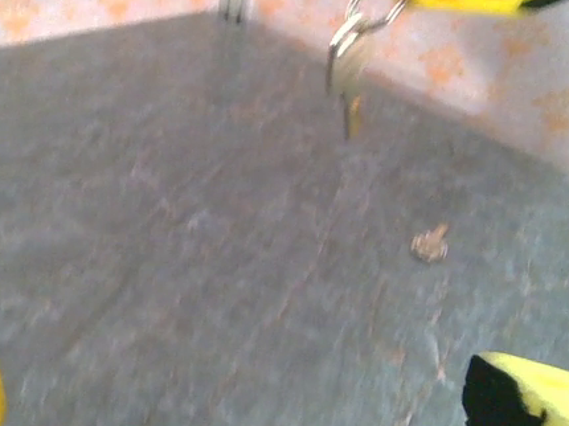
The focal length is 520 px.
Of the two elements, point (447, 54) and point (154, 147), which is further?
point (447, 54)

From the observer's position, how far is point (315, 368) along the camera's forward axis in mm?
300

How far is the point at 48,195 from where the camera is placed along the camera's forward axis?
36.9 centimetres

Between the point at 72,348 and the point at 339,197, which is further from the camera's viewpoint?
the point at 339,197

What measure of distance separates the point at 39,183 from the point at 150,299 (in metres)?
0.145

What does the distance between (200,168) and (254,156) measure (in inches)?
2.20

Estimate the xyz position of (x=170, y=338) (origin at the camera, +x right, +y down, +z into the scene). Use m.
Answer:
(-0.065, 0.071, 0.294)

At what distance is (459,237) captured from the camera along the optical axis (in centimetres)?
42.8

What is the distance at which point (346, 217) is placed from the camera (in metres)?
0.420

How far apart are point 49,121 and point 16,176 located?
0.091 m

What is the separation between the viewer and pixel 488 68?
623 millimetres

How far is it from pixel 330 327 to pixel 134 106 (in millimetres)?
304

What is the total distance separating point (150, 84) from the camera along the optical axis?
54.5cm

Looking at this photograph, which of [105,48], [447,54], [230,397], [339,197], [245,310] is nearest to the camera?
[230,397]

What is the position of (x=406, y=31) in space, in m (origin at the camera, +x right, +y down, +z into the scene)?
(0.153, -0.229, 0.665)

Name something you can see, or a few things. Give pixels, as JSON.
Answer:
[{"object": "key ring", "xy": [371, 4]}]

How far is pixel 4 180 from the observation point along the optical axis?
373mm

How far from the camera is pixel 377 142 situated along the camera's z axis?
0.533 m
